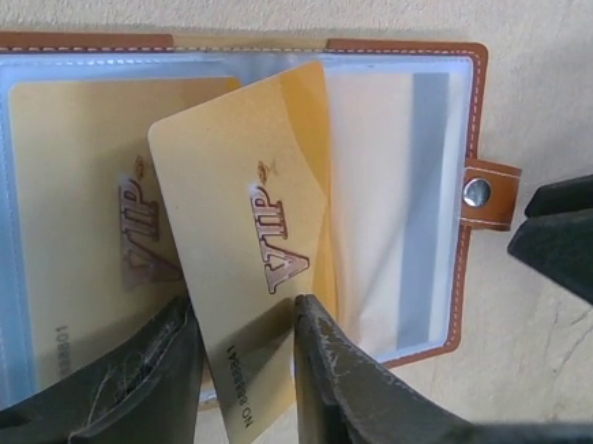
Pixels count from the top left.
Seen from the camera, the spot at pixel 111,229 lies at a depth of 142 millimetres.
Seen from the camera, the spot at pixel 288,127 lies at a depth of 144 millimetres.
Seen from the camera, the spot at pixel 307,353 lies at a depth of 103 millimetres.
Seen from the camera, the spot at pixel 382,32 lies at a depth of 170 millimetres.
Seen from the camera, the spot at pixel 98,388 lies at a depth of 84 millimetres.
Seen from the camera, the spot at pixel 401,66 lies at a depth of 167 millimetres.
